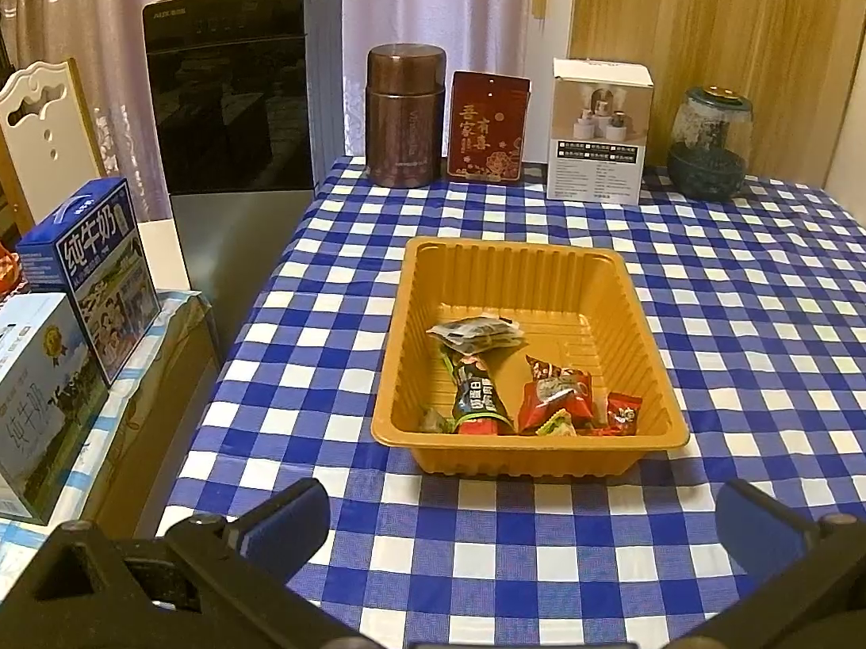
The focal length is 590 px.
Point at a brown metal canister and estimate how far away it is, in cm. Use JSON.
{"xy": [404, 72], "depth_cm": 72.8}
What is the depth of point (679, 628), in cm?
33.9
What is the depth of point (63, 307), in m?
0.672
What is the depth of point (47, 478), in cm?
60.6
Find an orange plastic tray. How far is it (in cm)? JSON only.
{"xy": [572, 298], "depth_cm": 60.6}
